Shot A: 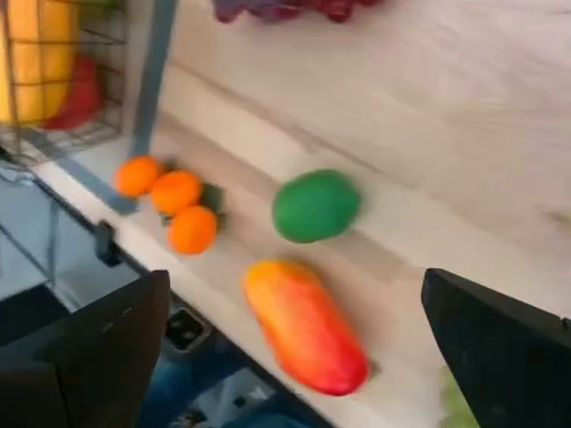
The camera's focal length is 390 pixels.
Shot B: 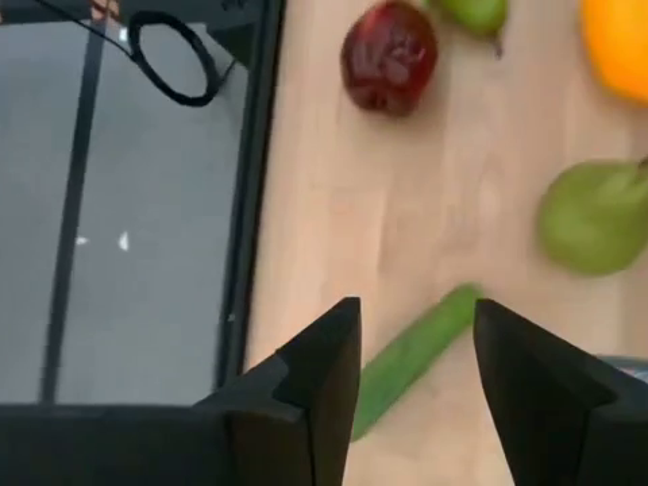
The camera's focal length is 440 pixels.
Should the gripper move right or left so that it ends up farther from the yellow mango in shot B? left
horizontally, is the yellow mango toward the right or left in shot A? left
